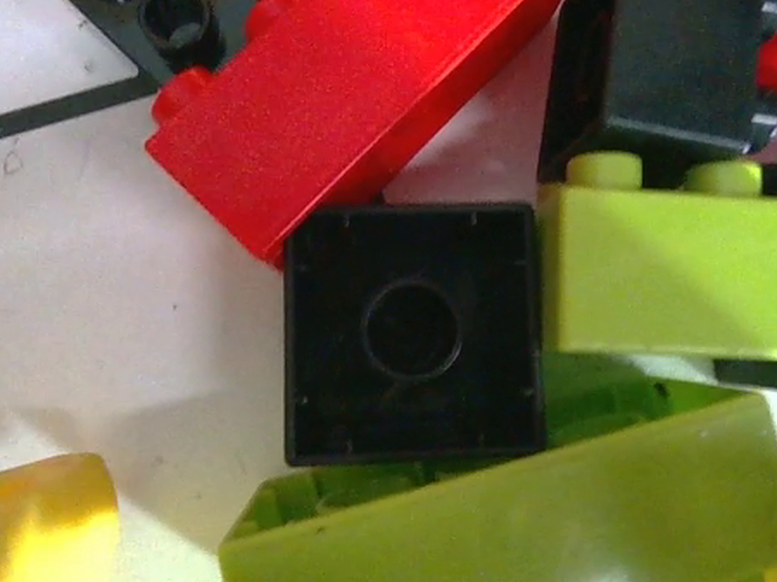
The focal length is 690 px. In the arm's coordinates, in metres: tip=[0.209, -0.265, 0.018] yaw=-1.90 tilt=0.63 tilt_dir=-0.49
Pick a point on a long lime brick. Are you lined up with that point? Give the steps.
Long lime brick: pixel (525, 541)
Going straight down, the gripper lands at: (428, 489)
Error right in the image: about 0.008 m
Error up in the image: about -0.002 m
Image right, in the arm's axes = (cos(yaw), sin(yaw)) = (cos(-1.90), sin(-1.90)) = (-0.323, -0.946)
Image up, in the arm's axes = (-sin(yaw), cos(yaw)) = (0.946, -0.323)
Move = error right * image right + error up * image up = 0.008 * (-0.323, -0.946) + (-0.002) * (0.946, -0.323) = (-0.004, -0.007) m
Target = tip + move = (0.209, -0.265) + (-0.004, -0.007) = (0.205, -0.272) m
Length of the move = sqrt((-0.004)^2 + (-0.007)^2) = 0.008 m
Lined up (within 0.02 m)? 0.008 < 0.02, so yes
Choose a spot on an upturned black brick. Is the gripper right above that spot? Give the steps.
Upturned black brick: pixel (413, 332)
Going straight down, the gripper lands at: (428, 489)
Error right in the image: about -0.004 m
Error up in the image: about 0.021 m
Image right, in the arm's axes = (cos(yaw), sin(yaw)) = (cos(-1.90), sin(-1.90)) = (-0.323, -0.946)
Image up, in the arm's axes = (-sin(yaw), cos(yaw)) = (0.946, -0.323)
Move = error right * image right + error up * image up = -0.004 * (-0.323, -0.946) + 0.021 * (0.946, -0.323) = (0.021, -0.003) m
Target = tip + move = (0.209, -0.265) + (0.021, -0.003) = (0.230, -0.268) m
Length of the move = sqrt(0.021^2 + (-0.003)^2) = 0.021 m
Lined up (within 0.02 m)? 0.021 >= 0.02, so no
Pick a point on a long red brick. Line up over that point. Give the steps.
Long red brick: pixel (387, 47)
Going straight down, the gripper lands at: (428, 489)
Error right in the image: about -0.008 m
Error up in the image: about 0.053 m
Image right, in the arm's axes = (cos(yaw), sin(yaw)) = (cos(-1.90), sin(-1.90)) = (-0.323, -0.946)
Image up, in the arm's axes = (-sin(yaw), cos(yaw)) = (0.946, -0.323)
Move = error right * image right + error up * image up = -0.008 * (-0.323, -0.946) + 0.053 * (0.946, -0.323) = (0.053, -0.010) m
Target = tip + move = (0.209, -0.265) + (0.053, -0.010) = (0.262, -0.275) m
Length of the move = sqrt(0.053^2 + (-0.010)^2) = 0.054 m
Lined up before moving (within 0.02 m)? 0.054 >= 0.02, so no
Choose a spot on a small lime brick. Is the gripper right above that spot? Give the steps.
Small lime brick: pixel (681, 275)
Going straight down, the gripper lands at: (428, 489)
Error right in the image: about 0.027 m
Error up in the image: about 0.027 m
Image right, in the arm's axes = (cos(yaw), sin(yaw)) = (cos(-1.90), sin(-1.90)) = (-0.323, -0.946)
Image up, in the arm's axes = (-sin(yaw), cos(yaw)) = (0.946, -0.323)
Move = error right * image right + error up * image up = 0.027 * (-0.323, -0.946) + 0.027 * (0.946, -0.323) = (0.017, -0.034) m
Target = tip + move = (0.209, -0.265) + (0.017, -0.034) = (0.226, -0.299) m
Length of the move = sqrt(0.017^2 + (-0.034)^2) = 0.038 m
Lined up (within 0.02 m)? 0.038 >= 0.02, so no
